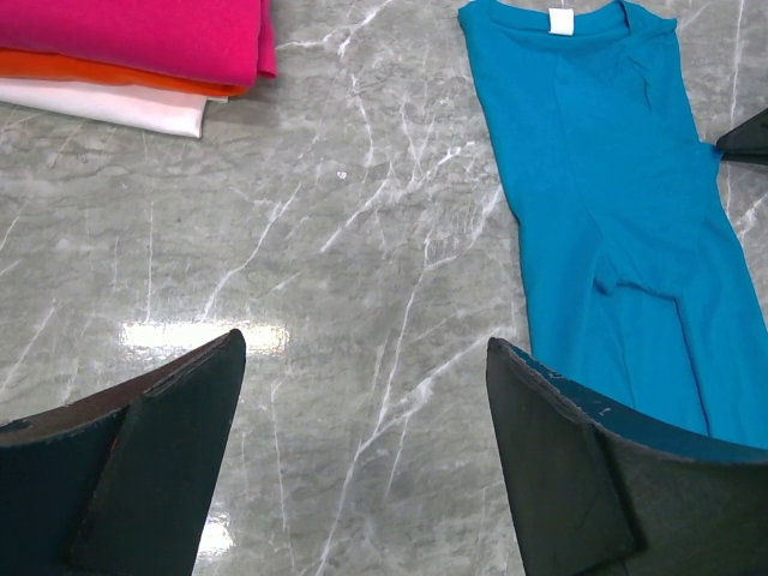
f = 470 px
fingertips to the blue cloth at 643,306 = 35.3 centimetres
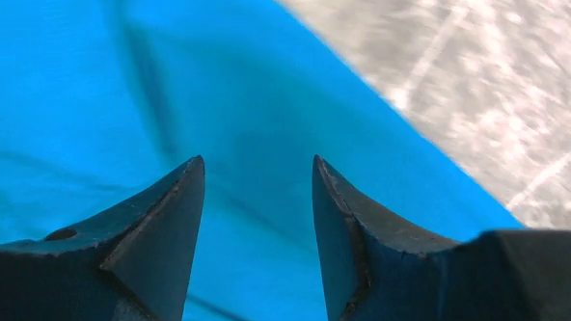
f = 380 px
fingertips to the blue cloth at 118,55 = 7.4 centimetres
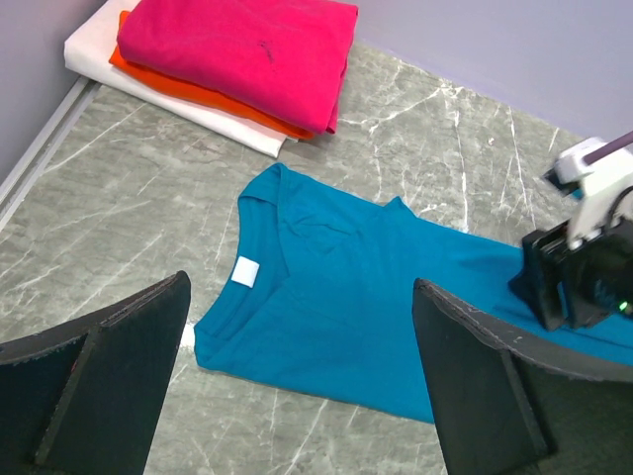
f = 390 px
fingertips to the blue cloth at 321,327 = 24.9 centimetres
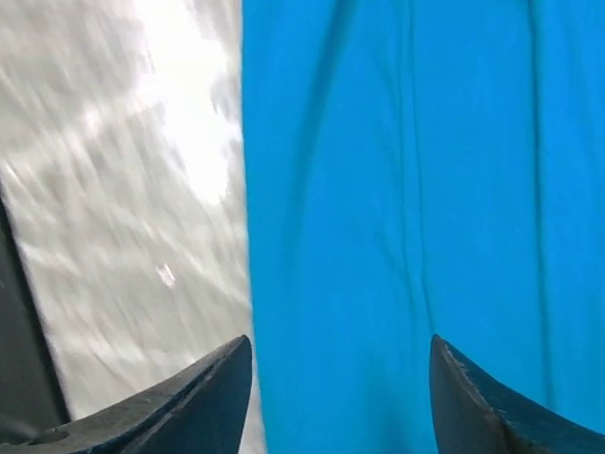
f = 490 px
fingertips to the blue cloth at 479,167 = 15.1 centimetres
